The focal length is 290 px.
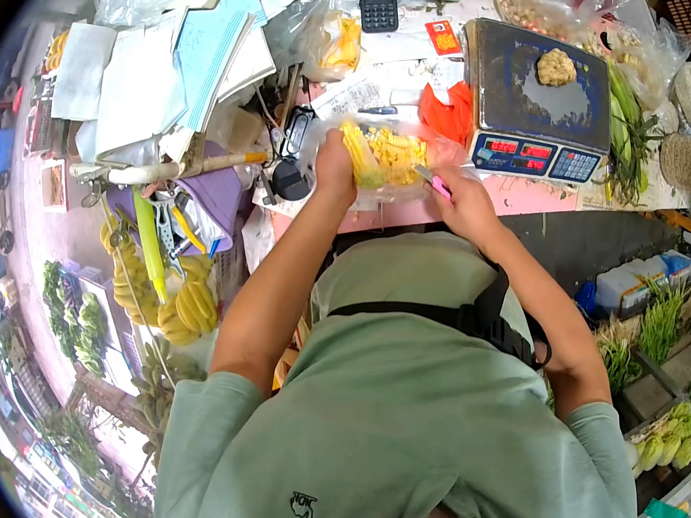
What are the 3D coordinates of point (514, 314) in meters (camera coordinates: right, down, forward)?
(0.195, 0.066, 0.295)

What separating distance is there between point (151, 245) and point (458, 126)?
22.88 inches

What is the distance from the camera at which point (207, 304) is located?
969 millimetres

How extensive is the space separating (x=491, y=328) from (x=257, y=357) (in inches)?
10.57

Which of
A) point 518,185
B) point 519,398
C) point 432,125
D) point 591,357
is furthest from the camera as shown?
point 518,185

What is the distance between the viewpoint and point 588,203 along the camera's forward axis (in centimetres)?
54.4

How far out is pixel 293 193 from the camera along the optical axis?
0.599 m

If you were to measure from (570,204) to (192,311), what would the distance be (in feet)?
3.985

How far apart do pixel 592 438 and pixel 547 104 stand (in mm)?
552

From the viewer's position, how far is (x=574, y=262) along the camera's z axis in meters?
1.354

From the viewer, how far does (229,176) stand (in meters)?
0.424

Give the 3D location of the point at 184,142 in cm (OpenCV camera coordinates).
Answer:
(-17.4, -12.1, 25.6)

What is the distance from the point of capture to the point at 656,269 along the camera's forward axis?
114.9 cm

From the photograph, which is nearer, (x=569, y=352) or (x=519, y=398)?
(x=519, y=398)

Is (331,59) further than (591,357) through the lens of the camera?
Yes

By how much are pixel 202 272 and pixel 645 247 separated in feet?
8.466

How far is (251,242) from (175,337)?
57.7 cm

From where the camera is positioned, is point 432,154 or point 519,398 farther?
point 432,154

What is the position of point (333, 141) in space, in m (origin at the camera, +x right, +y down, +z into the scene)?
(-0.023, -0.179, 0.420)

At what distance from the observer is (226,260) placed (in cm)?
113.9

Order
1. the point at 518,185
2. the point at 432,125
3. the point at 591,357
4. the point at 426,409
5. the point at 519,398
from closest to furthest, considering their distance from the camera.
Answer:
the point at 426,409
the point at 519,398
the point at 591,357
the point at 432,125
the point at 518,185

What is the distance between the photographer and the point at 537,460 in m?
0.140

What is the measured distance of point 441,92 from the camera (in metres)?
0.492
